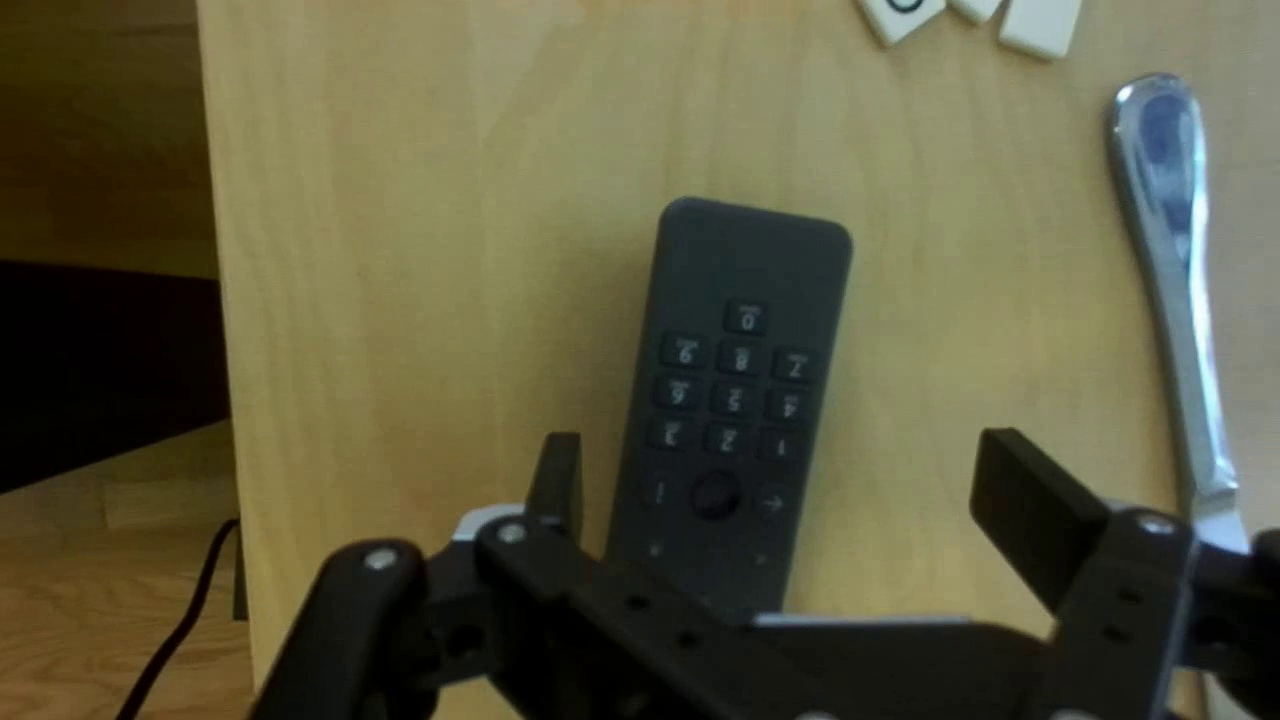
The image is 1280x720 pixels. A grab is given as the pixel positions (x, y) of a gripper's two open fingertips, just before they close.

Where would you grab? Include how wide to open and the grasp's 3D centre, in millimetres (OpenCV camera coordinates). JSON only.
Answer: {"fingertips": [[579, 381], [833, 419]], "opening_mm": 69, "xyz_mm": [17, 10, 194]}

